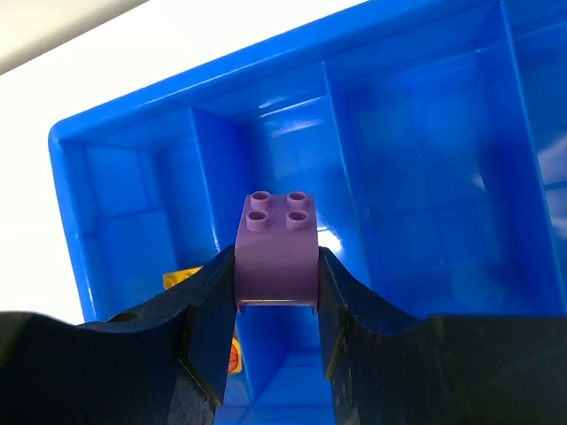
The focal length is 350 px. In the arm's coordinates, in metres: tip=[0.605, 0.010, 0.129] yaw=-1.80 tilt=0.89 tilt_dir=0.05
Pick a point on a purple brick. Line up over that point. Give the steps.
Purple brick: pixel (276, 252)
Spot straight below the gripper: (277, 254)
Offset right in the image ≈ 0.007 m
Offset up in the image ≈ 0.004 m
Image right, in the arm's axes = (cos(yaw), sin(yaw)) = (cos(-1.80), sin(-1.80)) = (-0.227, -0.974)
Image up, in the arm's axes = (-sin(yaw), cos(yaw)) = (0.974, -0.227)
Move = offset right × image right + offset up × image up = 0.007 × (-0.227, -0.974) + 0.004 × (0.974, -0.227) = (0.002, -0.008) m
Goal = tip + move = (0.605, 0.010) + (0.002, -0.008) = (0.607, 0.002) m
Length of the move = √(0.002² + (-0.008)²) = 0.008 m
Lined up before the move (within 0.02 m)? 0.008 < 0.02, so yes
